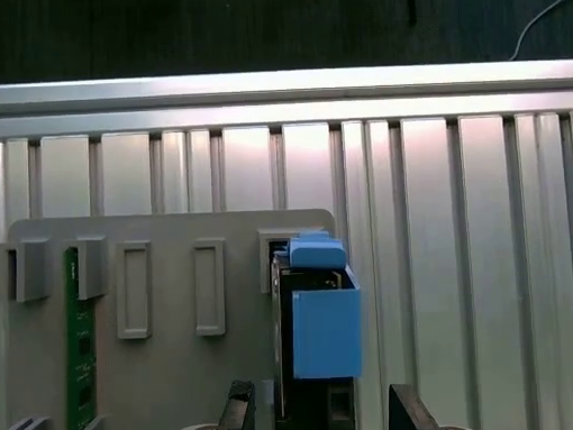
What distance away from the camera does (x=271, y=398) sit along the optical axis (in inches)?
10.84

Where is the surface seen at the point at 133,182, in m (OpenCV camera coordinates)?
(-0.098, -0.021, 0.287)

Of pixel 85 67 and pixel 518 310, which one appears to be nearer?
pixel 518 310

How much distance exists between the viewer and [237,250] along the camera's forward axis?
0.278 m

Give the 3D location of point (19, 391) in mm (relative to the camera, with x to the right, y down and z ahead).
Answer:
(-164, 108, 274)

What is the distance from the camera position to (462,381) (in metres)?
0.286

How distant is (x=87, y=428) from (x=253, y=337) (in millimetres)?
107

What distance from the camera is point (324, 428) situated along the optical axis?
135 mm

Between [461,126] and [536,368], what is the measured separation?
0.167 metres

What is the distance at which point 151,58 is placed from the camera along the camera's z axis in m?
1.107

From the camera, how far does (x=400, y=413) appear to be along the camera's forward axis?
128mm

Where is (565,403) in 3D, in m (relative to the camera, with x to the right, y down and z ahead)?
(0.183, 0.124, 0.286)

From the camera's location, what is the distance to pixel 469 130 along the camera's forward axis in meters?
0.294

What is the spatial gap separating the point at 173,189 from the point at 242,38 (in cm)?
93.3

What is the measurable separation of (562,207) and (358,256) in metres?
0.142

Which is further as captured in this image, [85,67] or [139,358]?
[85,67]

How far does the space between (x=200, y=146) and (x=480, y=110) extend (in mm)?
188

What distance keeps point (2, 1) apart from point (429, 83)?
1.232 meters

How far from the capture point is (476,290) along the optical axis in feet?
0.950

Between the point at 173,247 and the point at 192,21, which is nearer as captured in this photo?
the point at 173,247

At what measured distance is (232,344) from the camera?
276 mm
